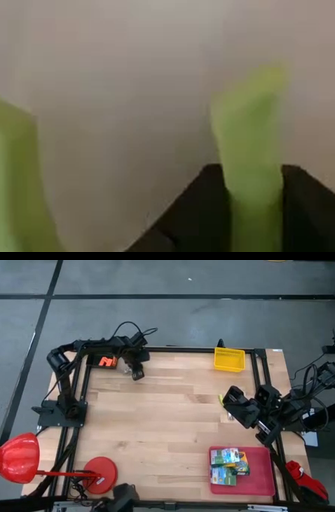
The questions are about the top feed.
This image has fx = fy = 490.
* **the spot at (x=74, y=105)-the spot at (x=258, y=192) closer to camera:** the spot at (x=258, y=192)
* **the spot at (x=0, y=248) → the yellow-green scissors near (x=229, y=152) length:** 2.3 inches
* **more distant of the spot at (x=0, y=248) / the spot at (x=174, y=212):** the spot at (x=0, y=248)
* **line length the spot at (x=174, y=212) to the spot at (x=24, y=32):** 2.5 inches
